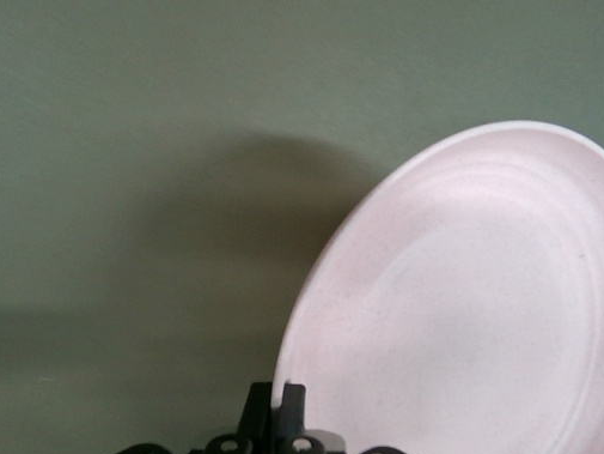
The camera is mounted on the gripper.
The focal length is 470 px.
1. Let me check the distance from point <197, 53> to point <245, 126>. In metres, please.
0.042 metres
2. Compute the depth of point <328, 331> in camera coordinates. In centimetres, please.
18.4 centimetres
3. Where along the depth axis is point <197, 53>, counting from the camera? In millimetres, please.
237 millimetres
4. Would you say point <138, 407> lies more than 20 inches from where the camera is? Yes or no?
No
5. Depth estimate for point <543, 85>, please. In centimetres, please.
31.1 centimetres
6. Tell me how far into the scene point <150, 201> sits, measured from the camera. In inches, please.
9.5 inches
